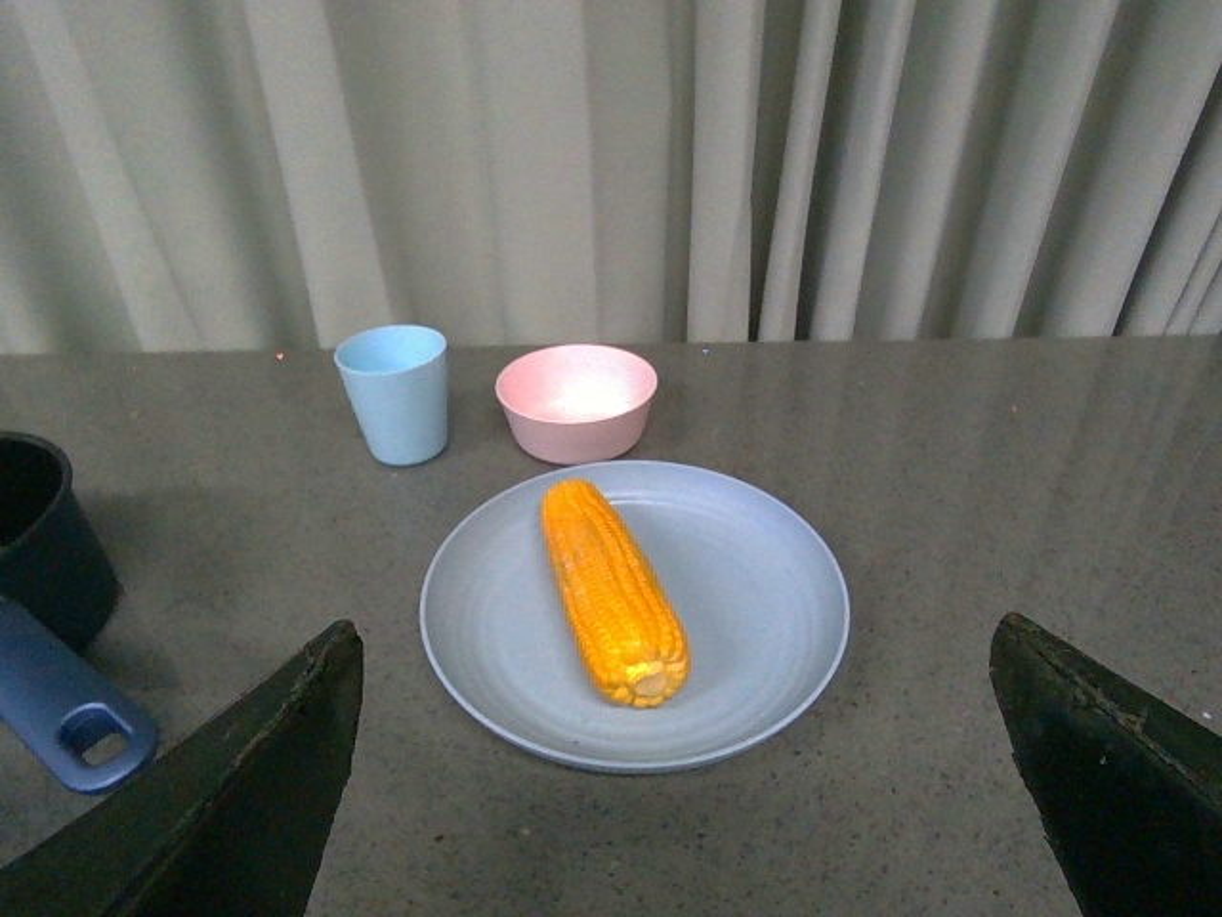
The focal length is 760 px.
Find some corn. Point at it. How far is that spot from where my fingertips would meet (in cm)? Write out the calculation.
Where the fingertips would meet: pixel (671, 638), depth ~ 10.0 cm
Corn: pixel (625, 625), depth ~ 35.4 cm
Ahead = object depth - fingertip depth = 35.4 - 10.0 = 25.4 cm
Right of the fingertips ~ -0.2 cm
Down from the fingertips ~ 5.1 cm
Total distance = sqrt(ahead**2 + right**2 + down**2) = sqrt(25.4**2 + (-0.2)**2 + 5.1**2) = 25.9 cm
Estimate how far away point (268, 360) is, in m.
0.702
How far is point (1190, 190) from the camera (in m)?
0.639
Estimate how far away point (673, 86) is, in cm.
61.4
